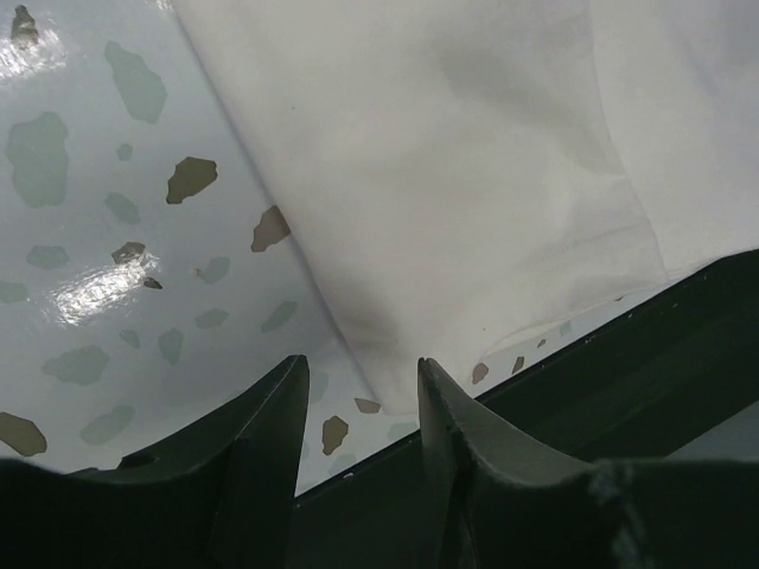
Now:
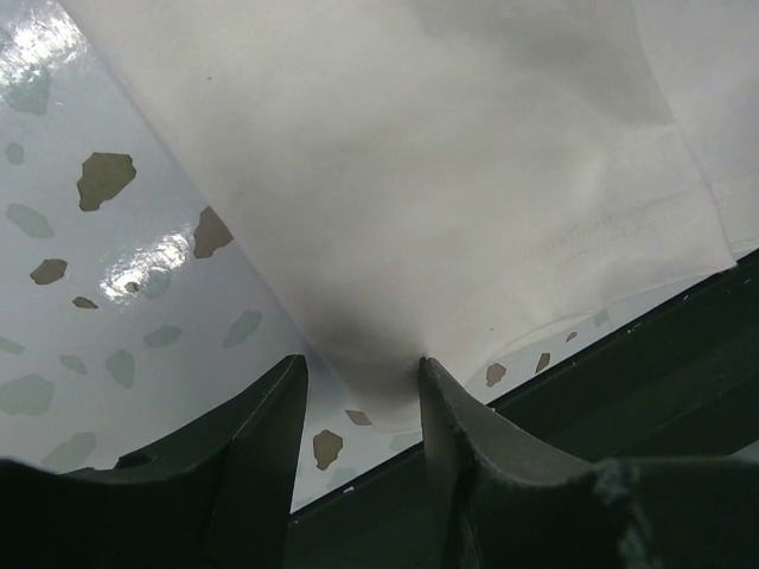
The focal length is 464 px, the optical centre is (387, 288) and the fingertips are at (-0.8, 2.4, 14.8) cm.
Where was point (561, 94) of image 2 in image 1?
[546, 146]
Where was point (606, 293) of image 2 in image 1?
[572, 302]
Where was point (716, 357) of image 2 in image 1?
[653, 369]
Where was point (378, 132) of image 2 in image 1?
[411, 161]
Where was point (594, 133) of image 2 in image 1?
[568, 177]
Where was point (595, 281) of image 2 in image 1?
[565, 294]
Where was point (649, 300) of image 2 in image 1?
[602, 315]
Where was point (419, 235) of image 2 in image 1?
[434, 246]
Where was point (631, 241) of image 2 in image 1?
[592, 261]
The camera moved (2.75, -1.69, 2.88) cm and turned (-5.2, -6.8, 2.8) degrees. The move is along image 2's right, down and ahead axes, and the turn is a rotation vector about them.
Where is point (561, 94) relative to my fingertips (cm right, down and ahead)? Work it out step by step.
In image 1: (546, 146)
Lens distortion: small
Without the rotation = (546, 146) rotated by (5.2, 6.8, -2.8) degrees = (608, 80)
Shift in x = 608 - 561 = 47 px
Pixels from centre = 608 - 387 = 221 px
Depth = (focal length * move right - pixels from centre * move ahead) / shift = (464 * 2.75 - 221 * 2.88) / 47 = (1276 - 636.48) / 47 = 639.52 / 47 = 13.6 cm
Right of the camera = (x - centre x) * depth / focal length = (561 - 387) * 13.6 / 464 = 5.1 cm
Down from the camera = (y - centre y) * depth / focal length = (94 - 288) * 13.6 / 464 = -5.7 cm
Offset = (right, down, depth) - fingertips = (5.1, -5.7, 13.6) - (-0.8, 2.4, 14.8) = (5.9, -8.1, -1.2) cm
Would the fingertips close on that exact spot? no
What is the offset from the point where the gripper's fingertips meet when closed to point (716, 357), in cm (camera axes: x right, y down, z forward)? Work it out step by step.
In image 1: (653, 369)
Lens distortion: small
Without the rotation = (653, 369) rotated by (5.2, 6.8, -2.8) degrees = (731, 316)
Shift in y = 316 - 357 = -41 px
Pixels from centre = 316 - 288 = 28 px
Depth = (focal length * move down - pixels from centre * move ahead) / shift = (464 * (-1.69) - 28 * 2.88) / (-41) = (-784.16 - 80.64) / (-41) = -864.8 / (-41) = 21.1 cm
Right of the camera: about 15.2 cm
Down from the camera: about 3.2 cm
Offset = (right, down, depth) - fingertips = (15.2, 3.2, 21.1) - (-0.8, 2.4, 14.8) = (16.0, 0.8, 6.3) cm
Would the fingertips close on that exact spot? no
